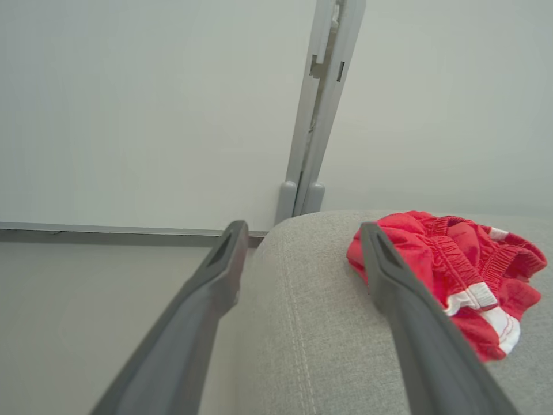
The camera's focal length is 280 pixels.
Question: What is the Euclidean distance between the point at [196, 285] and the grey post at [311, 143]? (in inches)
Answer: 22.0 in

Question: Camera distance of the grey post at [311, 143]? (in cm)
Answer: 61.0 cm

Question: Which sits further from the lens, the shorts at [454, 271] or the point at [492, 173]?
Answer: the point at [492, 173]

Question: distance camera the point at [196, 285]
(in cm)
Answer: 8.3 cm

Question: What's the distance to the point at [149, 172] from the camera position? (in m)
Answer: 0.605 m

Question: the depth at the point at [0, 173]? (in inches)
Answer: 22.4 in

